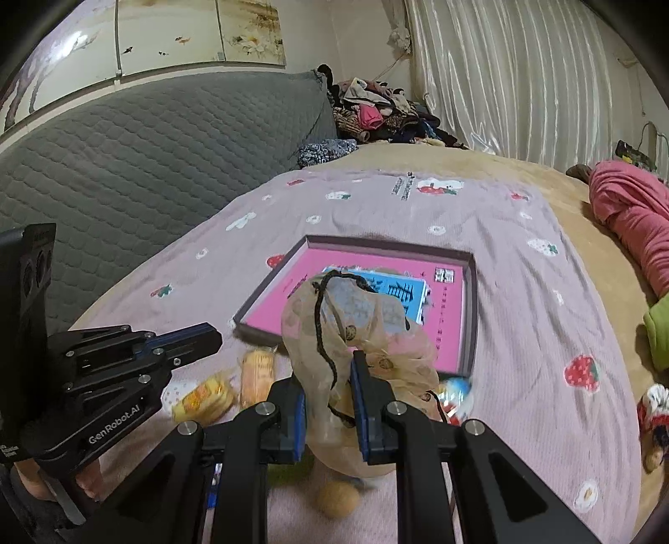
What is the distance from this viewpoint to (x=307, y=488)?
0.574ft

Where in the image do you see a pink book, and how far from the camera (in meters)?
(447, 317), 0.311 meters

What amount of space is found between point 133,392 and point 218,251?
496 mm

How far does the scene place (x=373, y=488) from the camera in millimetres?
168

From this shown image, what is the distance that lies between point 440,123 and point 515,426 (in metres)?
2.436

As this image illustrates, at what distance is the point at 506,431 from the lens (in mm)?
177

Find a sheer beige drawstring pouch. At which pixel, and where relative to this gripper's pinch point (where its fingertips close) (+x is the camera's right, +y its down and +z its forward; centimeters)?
(356,330), offset (0.9, -2.1, -2.4)

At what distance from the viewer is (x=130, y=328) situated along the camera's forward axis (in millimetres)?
141

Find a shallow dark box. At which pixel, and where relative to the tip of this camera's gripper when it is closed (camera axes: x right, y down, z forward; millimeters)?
(472,317), offset (173, -5, 154)

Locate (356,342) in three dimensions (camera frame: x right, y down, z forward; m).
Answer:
(0.010, 0.020, 0.104)

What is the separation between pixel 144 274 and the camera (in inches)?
18.91

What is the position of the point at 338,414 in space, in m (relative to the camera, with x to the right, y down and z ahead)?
(0.003, 0.048, 0.093)

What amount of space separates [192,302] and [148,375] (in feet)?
1.132

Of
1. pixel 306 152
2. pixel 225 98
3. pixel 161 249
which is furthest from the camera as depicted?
pixel 306 152

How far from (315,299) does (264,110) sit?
4.024ft

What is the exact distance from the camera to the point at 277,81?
1.002m

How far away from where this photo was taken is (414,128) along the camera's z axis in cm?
149.5

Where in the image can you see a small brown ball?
(336, 500)

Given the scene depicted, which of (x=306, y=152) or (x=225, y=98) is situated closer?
(x=225, y=98)

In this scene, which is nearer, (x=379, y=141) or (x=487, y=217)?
(x=487, y=217)

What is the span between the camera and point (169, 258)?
1.724 feet
